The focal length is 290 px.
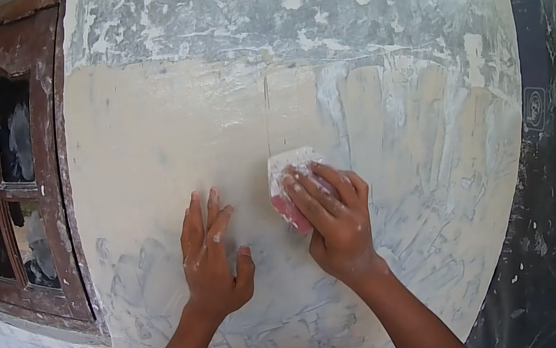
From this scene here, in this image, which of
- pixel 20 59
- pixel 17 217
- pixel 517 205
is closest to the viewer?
pixel 20 59

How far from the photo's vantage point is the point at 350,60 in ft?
1.287

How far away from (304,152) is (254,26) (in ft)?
0.611

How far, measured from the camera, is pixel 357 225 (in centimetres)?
29.9

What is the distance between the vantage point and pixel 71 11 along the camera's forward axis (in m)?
0.296

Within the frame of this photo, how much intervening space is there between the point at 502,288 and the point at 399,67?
59.7cm

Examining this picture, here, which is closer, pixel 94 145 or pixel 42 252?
pixel 94 145

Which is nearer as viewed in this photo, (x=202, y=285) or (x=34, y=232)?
(x=202, y=285)

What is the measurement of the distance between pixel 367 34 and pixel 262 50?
0.165 m

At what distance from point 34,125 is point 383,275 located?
0.576m

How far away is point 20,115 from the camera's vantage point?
1.158 feet

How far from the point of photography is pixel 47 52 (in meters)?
0.332

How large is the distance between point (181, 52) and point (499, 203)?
2.283 feet

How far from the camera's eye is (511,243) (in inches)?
20.24

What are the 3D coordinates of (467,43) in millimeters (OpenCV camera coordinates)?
(367, -239, 421)

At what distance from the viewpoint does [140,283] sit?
408mm

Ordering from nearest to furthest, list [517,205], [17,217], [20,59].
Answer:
[20,59] → [17,217] → [517,205]

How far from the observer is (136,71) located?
341mm

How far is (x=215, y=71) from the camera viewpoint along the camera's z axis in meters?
0.364

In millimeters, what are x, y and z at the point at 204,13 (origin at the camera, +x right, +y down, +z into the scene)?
(-97, -220, 341)

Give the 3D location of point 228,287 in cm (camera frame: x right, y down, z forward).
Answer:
(-5.9, 14.0, 33.3)

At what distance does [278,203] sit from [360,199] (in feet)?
0.317
